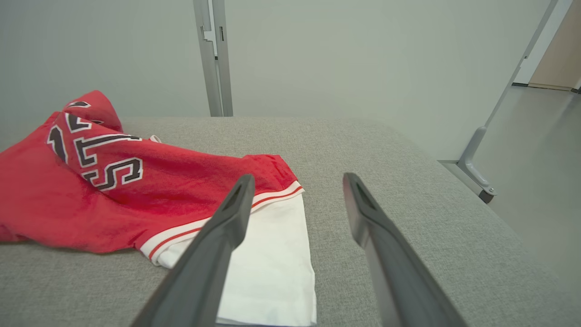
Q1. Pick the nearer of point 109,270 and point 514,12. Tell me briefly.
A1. Point 109,270 is closer.

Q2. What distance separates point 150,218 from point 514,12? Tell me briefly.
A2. Best guess: 1032 millimeters.

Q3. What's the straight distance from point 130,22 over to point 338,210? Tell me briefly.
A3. Close to 713 millimeters.

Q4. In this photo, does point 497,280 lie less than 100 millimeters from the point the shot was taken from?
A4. nope

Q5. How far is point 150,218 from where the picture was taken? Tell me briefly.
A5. Around 210 millimeters.

